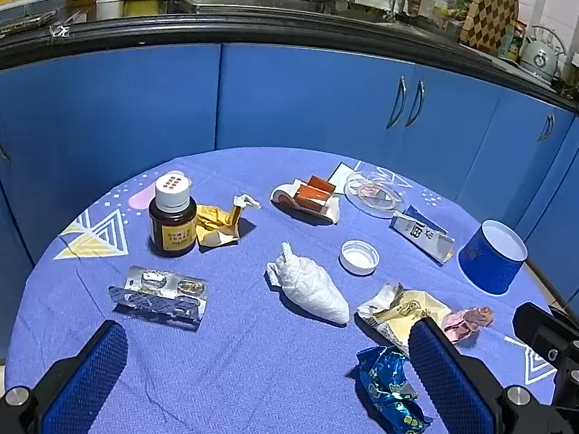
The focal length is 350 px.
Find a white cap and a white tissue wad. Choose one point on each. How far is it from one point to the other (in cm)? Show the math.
White cap: pixel (359, 258), depth ≈ 34.3 cm
White tissue wad: pixel (307, 287), depth ≈ 28.0 cm
Gap in the image plane ≈ 6.3 cm
Depth gap = 34.3 - 28.0 = 6.3 cm
Straight-line distance = √(gap in the image plane² + depth gap²) = √(6.3² + 6.3²) = 8.9 cm
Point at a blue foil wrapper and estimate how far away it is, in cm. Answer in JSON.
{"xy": [389, 392], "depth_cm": 21.5}
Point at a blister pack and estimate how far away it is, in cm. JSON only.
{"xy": [159, 297], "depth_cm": 25.4}
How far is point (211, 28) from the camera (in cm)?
41.4
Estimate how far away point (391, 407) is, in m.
0.212
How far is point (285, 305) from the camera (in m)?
0.296
